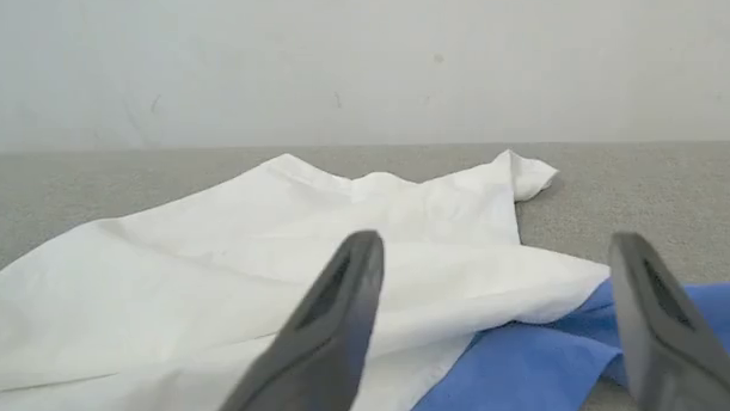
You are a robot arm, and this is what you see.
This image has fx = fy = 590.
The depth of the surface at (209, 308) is 32 centimeters.
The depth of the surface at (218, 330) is 31 centimeters.
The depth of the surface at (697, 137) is 62 centimeters.
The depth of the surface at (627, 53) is 59 centimeters.
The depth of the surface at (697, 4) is 54 centimeters.
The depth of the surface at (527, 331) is 28 centimeters.
